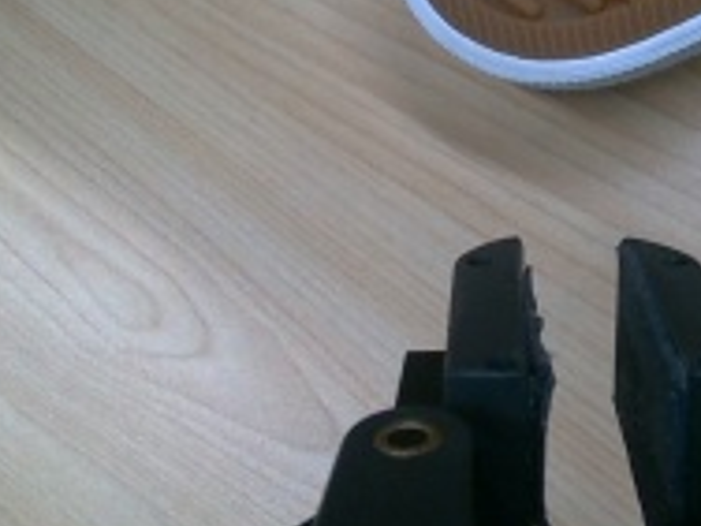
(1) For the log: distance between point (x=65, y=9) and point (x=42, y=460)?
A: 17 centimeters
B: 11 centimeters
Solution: B
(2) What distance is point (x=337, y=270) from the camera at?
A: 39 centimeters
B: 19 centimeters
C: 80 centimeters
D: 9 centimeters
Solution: B
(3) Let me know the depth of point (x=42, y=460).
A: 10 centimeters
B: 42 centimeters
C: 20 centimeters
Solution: C
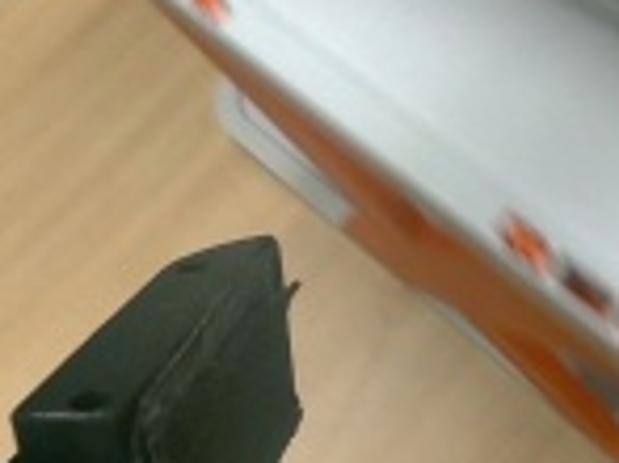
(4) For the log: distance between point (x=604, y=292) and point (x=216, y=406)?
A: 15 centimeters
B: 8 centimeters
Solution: B
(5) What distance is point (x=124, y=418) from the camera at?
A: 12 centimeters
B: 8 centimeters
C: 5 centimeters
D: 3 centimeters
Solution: B
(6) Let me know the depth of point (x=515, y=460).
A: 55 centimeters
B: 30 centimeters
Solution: B
